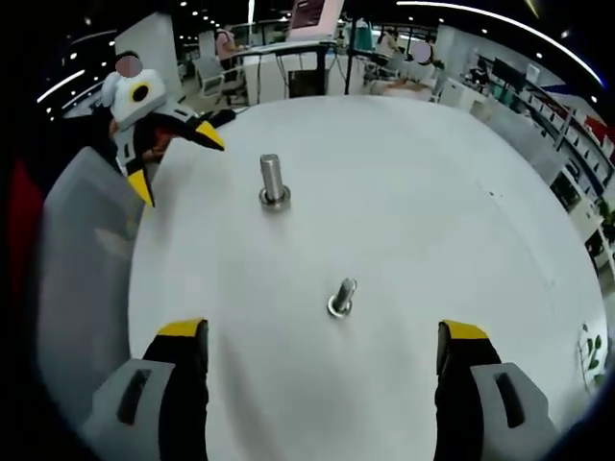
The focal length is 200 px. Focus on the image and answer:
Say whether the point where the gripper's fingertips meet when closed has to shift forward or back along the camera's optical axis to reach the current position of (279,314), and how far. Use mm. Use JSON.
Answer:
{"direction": "forward", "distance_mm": 39}

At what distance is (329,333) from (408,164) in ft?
0.930

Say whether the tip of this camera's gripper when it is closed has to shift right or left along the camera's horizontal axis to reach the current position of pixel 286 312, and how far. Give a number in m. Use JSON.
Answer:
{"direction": "left", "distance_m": 0.028}

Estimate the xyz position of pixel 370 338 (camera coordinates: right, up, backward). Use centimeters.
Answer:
(4.7, -8.7, -15.3)

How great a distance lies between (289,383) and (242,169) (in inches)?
10.91

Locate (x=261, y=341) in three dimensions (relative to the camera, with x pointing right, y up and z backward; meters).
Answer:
(-0.044, -0.089, -0.151)

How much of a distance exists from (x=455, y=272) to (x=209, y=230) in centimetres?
28.7

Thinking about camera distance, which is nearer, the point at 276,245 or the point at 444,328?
the point at 444,328

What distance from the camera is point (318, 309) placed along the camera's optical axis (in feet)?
0.553

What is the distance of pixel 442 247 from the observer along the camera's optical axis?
20.6 centimetres

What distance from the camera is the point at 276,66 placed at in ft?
4.341

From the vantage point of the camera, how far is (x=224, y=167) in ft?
0.936

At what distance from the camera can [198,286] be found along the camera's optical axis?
17.6cm

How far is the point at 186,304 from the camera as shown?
16.4 cm

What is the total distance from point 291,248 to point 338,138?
9.31 inches

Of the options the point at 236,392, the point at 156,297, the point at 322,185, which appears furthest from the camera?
the point at 322,185

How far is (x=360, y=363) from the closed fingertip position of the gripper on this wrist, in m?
0.057

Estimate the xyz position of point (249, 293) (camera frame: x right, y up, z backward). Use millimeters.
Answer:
(-60, -53, -175)

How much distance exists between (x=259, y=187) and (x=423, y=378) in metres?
0.282

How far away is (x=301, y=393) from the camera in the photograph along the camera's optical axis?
0.126 m

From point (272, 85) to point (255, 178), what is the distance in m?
1.781

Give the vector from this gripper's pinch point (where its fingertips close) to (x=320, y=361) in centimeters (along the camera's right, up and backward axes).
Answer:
(0.1, -4.0, -1.7)

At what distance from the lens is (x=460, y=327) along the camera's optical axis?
0.069m

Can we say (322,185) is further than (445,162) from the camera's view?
No

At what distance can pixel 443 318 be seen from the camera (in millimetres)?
159

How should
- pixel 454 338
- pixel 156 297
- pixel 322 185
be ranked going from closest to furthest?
pixel 454 338, pixel 156 297, pixel 322 185

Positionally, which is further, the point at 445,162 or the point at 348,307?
the point at 445,162
